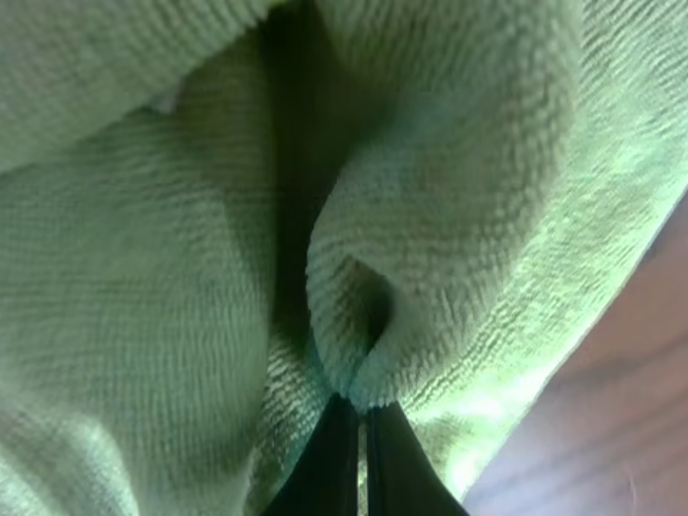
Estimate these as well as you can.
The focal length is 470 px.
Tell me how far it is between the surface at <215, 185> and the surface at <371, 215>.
about 34 millimeters

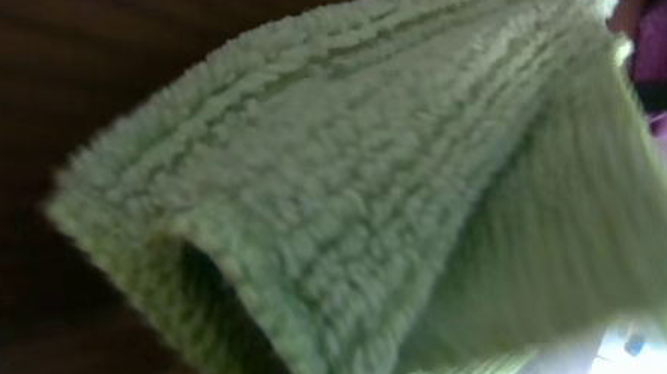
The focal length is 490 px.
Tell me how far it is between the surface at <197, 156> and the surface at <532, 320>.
about 70 millimeters

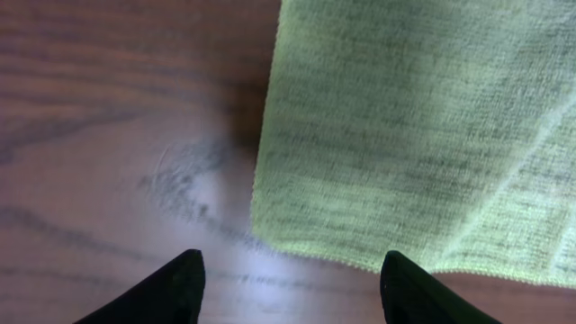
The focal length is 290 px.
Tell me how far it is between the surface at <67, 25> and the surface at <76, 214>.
about 79 millimeters

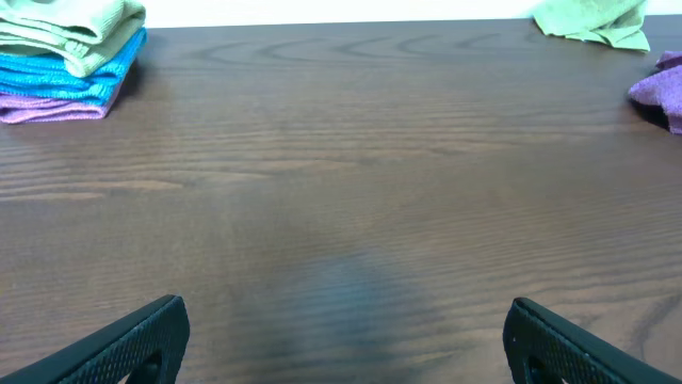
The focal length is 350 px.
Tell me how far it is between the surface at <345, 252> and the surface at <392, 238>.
about 41 millimeters

